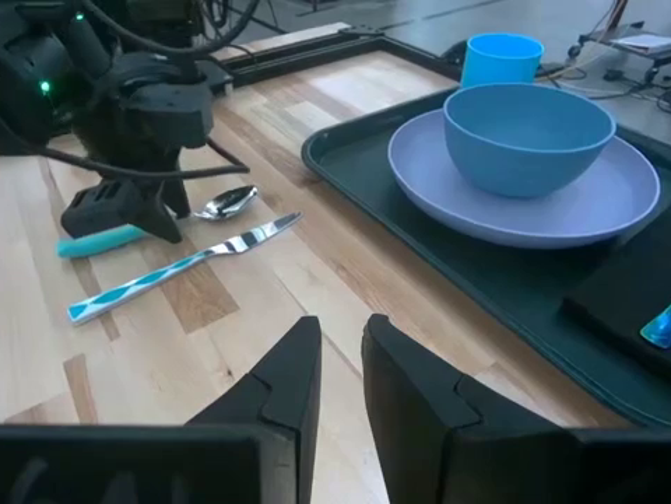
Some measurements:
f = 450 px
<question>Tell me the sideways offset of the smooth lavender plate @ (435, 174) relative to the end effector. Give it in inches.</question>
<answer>Right by 5.3 in.</answer>
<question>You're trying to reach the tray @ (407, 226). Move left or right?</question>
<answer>Right.</answer>
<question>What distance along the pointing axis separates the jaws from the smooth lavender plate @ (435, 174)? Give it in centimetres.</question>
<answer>Around 38.2 cm.</answer>
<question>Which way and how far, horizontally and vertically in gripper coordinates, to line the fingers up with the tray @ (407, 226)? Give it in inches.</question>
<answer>Right by 3.7 in and down by 2.8 in.</answer>
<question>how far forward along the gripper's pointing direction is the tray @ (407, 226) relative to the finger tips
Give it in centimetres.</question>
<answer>Around 32.1 cm.</answer>
